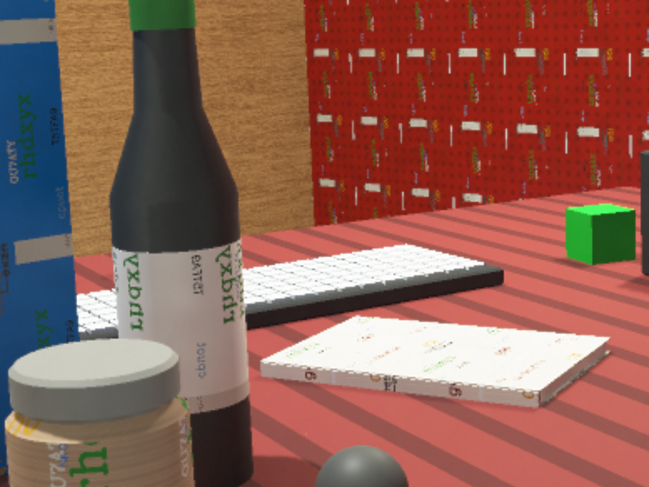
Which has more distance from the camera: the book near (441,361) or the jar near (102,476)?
the book
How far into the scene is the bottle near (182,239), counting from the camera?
61.4 cm
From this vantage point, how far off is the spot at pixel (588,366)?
81.6 cm
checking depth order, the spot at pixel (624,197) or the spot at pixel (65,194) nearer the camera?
the spot at pixel (65,194)
